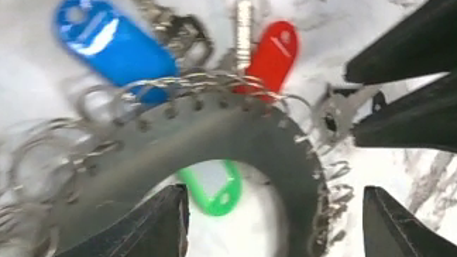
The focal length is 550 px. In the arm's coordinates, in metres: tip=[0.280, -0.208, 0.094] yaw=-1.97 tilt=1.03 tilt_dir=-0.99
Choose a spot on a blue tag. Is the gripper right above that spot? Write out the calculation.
Blue tag: pixel (98, 34)
Where the gripper would land: (151, 170)
Error right in the picture ~ -0.015 m
Error up in the picture ~ 0.048 m
Picture right, in the arm's axes = (cos(yaw), sin(yaw)) = (cos(-1.97), sin(-1.97)) = (-0.389, -0.921)
Picture up, in the arm's axes = (-sin(yaw), cos(yaw)) = (0.921, -0.389)
Move = error right * picture right + error up * picture up = -0.015 * (-0.389, -0.921) + 0.048 * (0.921, -0.389) = (0.050, -0.005) m
Target = tip + move = (0.280, -0.208) + (0.050, -0.005) = (0.330, -0.213) m
Length of the move = sqrt(0.050**2 + (-0.005)**2) = 0.050 m
Lined up (within 0.02 m)? 0.050 >= 0.02, so no
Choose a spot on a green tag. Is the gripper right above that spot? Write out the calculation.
Green tag: pixel (213, 182)
Where the gripper would land: (151, 170)
Error right in the picture ~ 0.035 m
Error up in the picture ~ -0.011 m
Picture right, in the arm's axes = (cos(yaw), sin(yaw)) = (cos(-1.97), sin(-1.97)) = (-0.389, -0.921)
Picture up, in the arm's axes = (-sin(yaw), cos(yaw)) = (0.921, -0.389)
Move = error right * picture right + error up * picture up = 0.035 * (-0.389, -0.921) + (-0.011) * (0.921, -0.389) = (-0.024, -0.028) m
Target = tip + move = (0.280, -0.208) + (-0.024, -0.028) = (0.256, -0.236) m
Length of the move = sqrt((-0.024)**2 + (-0.028)**2) = 0.037 m
Lined up (within 0.02 m)? 0.037 >= 0.02, so no
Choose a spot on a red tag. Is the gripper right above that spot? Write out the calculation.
Red tag: pixel (275, 52)
Where the gripper would land: (151, 170)
Error right in the picture ~ 0.066 m
Error up in the picture ~ 0.044 m
Picture right, in the arm's axes = (cos(yaw), sin(yaw)) = (cos(-1.97), sin(-1.97)) = (-0.389, -0.921)
Picture up, in the arm's axes = (-sin(yaw), cos(yaw)) = (0.921, -0.389)
Move = error right * picture right + error up * picture up = 0.066 * (-0.389, -0.921) + 0.044 * (0.921, -0.389) = (0.015, -0.078) m
Target = tip + move = (0.280, -0.208) + (0.015, -0.078) = (0.295, -0.286) m
Length of the move = sqrt(0.015**2 + (-0.078)**2) = 0.079 m
Lined up (within 0.02 m)? 0.079 >= 0.02, so no
